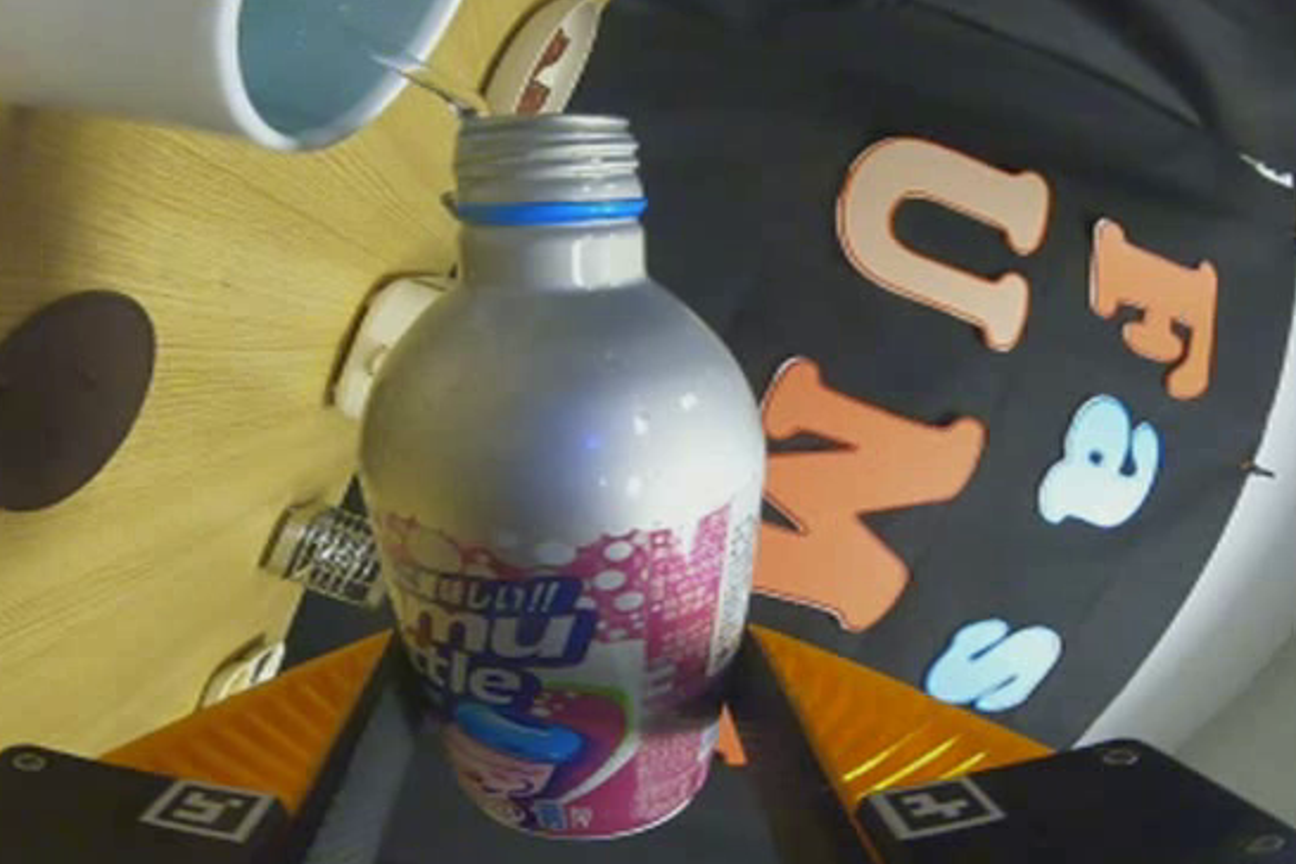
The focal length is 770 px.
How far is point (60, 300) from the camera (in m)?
0.238
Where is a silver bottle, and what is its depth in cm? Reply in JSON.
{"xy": [558, 478], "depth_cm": 10.4}
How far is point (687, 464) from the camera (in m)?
0.108
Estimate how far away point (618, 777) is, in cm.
12.7
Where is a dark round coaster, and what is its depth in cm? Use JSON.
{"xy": [55, 399], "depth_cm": 25.5}
